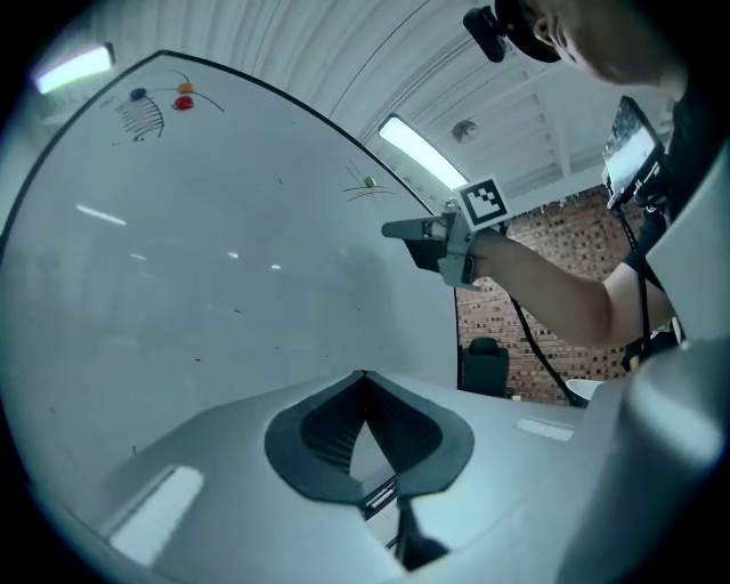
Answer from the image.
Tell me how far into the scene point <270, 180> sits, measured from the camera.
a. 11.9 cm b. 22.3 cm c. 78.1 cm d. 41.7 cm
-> b. 22.3 cm
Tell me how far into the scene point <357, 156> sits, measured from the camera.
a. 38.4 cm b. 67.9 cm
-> a. 38.4 cm
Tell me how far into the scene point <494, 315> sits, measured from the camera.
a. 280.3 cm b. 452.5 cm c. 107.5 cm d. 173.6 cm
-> d. 173.6 cm
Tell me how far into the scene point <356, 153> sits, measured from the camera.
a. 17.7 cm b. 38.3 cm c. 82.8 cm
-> b. 38.3 cm
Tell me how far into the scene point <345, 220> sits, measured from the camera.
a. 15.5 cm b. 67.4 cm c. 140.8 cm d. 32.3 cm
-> d. 32.3 cm
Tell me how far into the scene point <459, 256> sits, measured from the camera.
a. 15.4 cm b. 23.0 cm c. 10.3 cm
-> b. 23.0 cm
